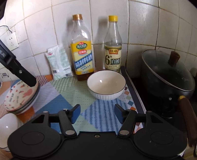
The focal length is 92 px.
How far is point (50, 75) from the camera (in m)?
0.429
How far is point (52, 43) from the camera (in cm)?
33.5
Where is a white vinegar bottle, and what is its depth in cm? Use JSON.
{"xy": [112, 49], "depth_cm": 29.0}
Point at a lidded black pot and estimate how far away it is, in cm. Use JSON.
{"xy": [167, 76], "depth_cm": 21.0}
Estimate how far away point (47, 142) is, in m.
0.043
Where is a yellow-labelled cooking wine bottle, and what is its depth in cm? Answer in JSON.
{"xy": [81, 51], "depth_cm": 30.0}
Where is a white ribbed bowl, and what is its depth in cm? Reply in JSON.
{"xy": [106, 84], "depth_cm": 31.0}
